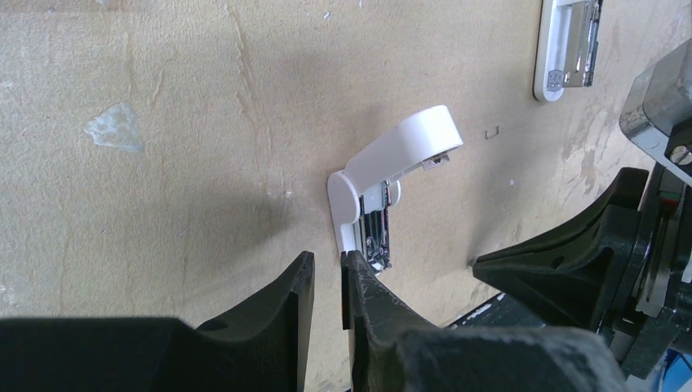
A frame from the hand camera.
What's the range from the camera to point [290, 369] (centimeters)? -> 8.3
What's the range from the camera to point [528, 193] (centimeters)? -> 28.6
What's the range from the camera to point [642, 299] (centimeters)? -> 14.4
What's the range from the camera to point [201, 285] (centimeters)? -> 15.4
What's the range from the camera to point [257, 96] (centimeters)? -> 14.9
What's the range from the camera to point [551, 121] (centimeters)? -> 28.0
